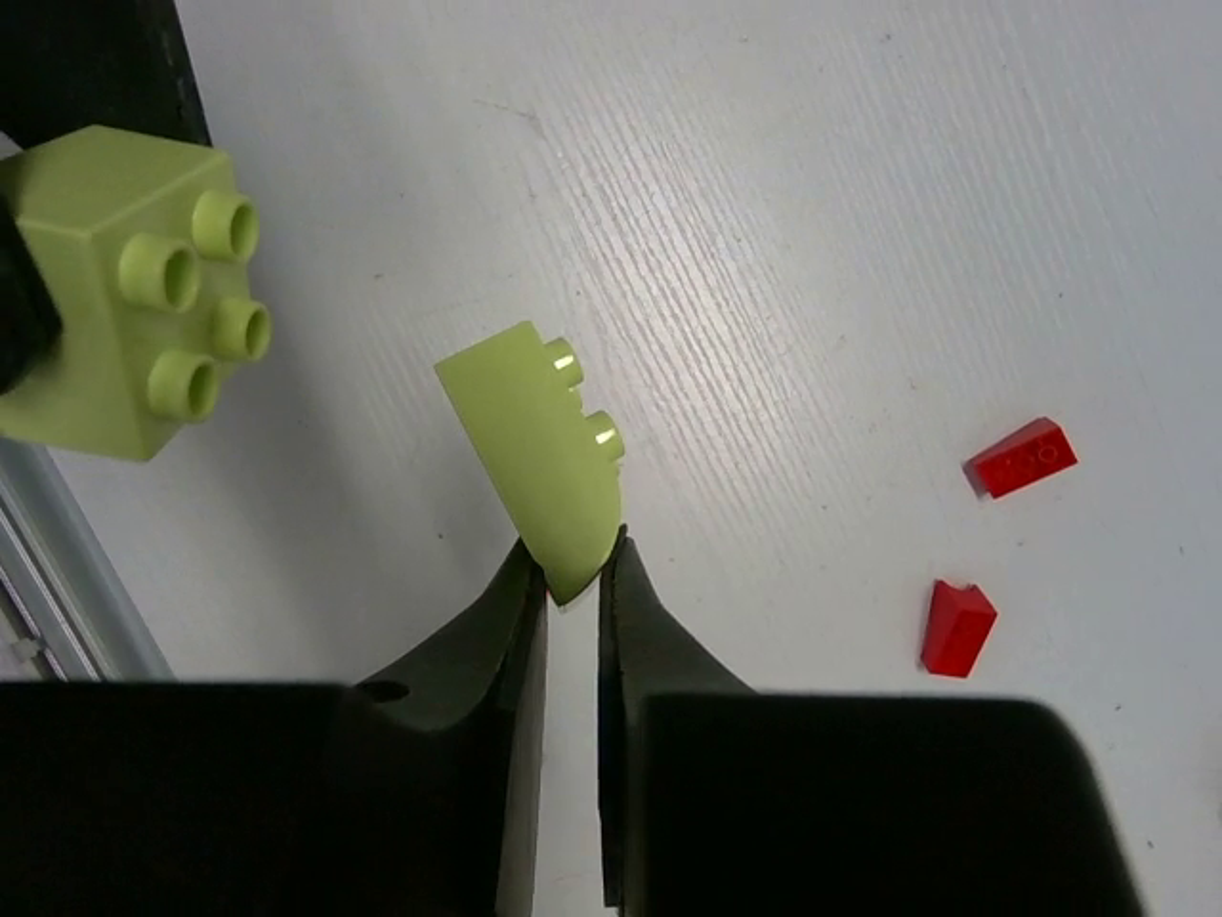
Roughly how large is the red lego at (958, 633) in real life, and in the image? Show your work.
Actual size ≈ 3.5 cm
Edge pixels: (951, 675), (967, 586)
Size in the image = √((967 − 951)² + (675 − 586)²) = 90 px
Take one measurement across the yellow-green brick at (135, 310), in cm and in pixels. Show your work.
Actual size ≈ 4.3 cm
Edge pixels: (135, 134), (135, 459)
Size in the image = 459 − 134 = 325 px
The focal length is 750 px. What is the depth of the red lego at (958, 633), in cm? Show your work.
Depth = focal length × actual size / size in the image = 750 × 3.5 / 90 = 29.2 cm
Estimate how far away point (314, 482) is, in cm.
27.3
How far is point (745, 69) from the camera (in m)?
0.272
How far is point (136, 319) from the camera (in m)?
0.088
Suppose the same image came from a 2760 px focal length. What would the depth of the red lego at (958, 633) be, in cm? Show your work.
Depth = focal length × actual size / size in the image = 2760 × 3.5 / 90 = 107.3 cm
